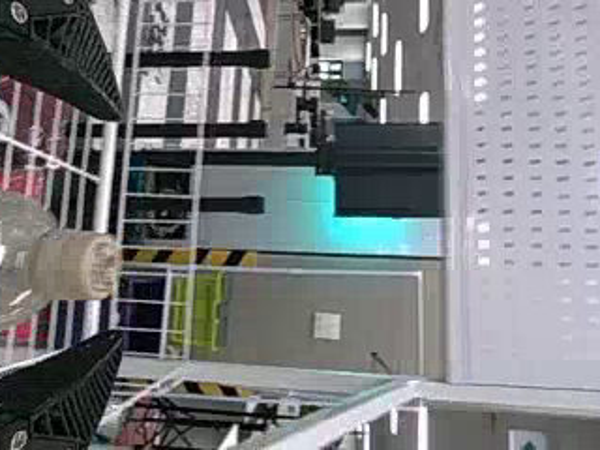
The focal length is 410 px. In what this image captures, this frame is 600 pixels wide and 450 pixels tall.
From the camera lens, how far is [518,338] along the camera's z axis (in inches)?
14.58

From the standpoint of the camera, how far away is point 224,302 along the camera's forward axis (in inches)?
70.62

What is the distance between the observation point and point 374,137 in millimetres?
1383

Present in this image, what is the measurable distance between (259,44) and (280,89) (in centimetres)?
103.3

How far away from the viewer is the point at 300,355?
1.97 m

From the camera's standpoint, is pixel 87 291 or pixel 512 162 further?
pixel 512 162

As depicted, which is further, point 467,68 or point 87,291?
point 467,68

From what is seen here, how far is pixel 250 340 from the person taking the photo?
2.01m

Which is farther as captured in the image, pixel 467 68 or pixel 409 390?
pixel 467 68

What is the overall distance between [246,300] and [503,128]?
1772mm

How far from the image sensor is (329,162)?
1324 millimetres

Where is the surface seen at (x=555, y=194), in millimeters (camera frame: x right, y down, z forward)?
(238, -29, 386)

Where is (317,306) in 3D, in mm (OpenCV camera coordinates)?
(84, 398, 1994)

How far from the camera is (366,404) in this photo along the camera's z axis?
0.29m

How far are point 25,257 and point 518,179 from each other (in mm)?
394

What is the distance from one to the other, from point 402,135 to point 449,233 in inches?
41.92

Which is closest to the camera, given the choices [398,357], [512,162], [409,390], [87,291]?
[87,291]

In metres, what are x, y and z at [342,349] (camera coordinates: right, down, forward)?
(0.199, 0.595, 1.954)

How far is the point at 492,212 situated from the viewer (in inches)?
15.14

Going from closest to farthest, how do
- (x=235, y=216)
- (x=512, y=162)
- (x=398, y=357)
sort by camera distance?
(x=512, y=162), (x=398, y=357), (x=235, y=216)

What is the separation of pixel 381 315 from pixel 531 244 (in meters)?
1.64

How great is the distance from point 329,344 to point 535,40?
1.73 metres

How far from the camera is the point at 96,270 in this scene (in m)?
0.17
